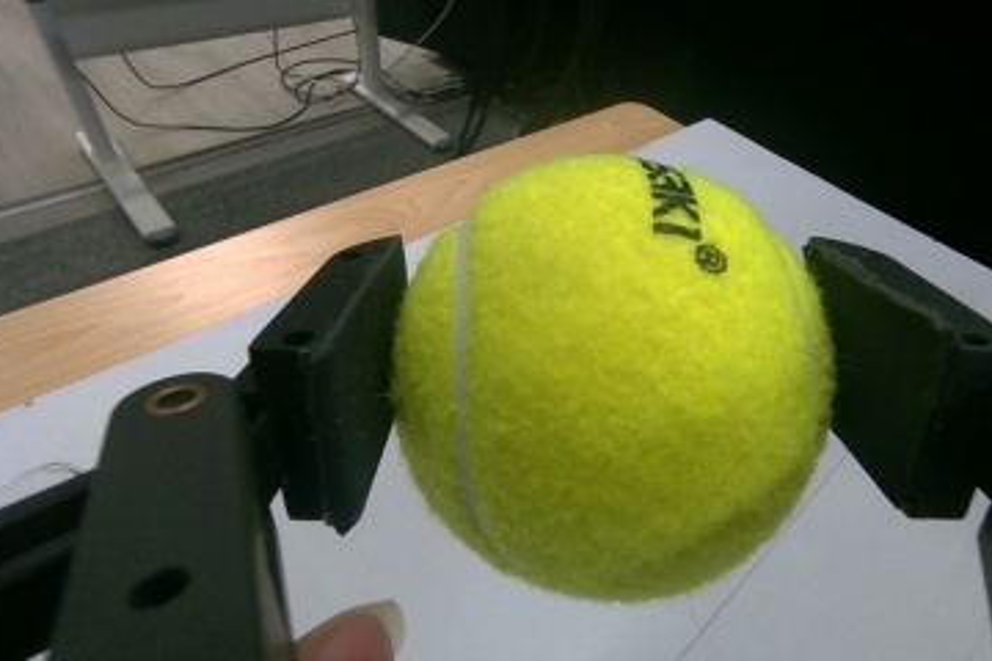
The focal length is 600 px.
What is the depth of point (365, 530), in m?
0.273
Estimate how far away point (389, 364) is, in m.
0.099
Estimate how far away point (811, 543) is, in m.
0.303
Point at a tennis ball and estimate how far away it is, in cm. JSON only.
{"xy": [610, 395], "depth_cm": 7.5}
